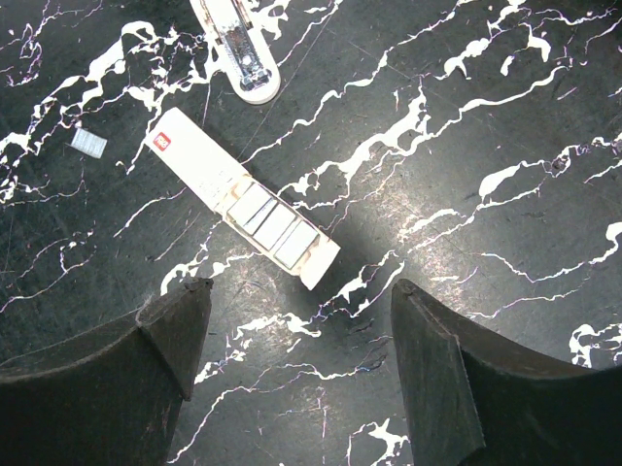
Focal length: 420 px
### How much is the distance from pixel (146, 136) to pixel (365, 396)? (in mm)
202 mm

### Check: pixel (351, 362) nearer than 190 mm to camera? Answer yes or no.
no

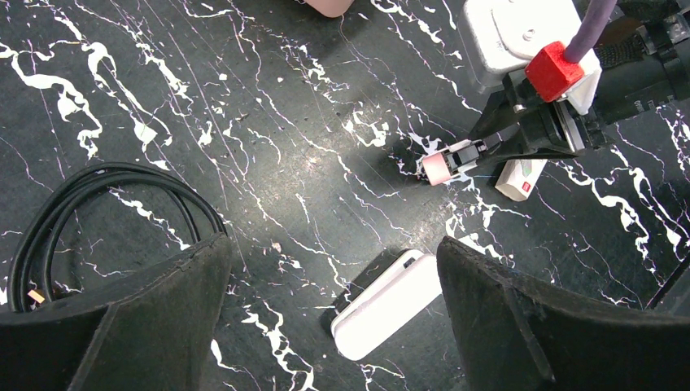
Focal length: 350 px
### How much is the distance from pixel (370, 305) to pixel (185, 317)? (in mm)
185 mm

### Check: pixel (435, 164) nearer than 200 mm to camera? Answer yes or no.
no

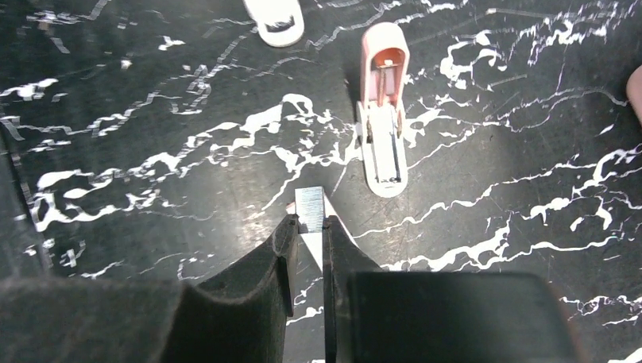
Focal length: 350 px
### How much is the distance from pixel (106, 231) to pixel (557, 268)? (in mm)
327 mm

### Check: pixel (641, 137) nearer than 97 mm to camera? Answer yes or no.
no

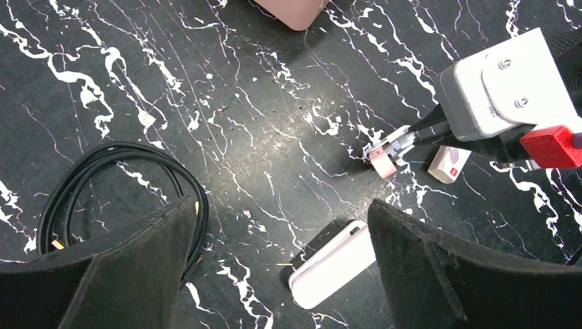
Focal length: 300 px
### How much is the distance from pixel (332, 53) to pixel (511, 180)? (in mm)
272 mm

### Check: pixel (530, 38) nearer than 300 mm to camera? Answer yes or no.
yes

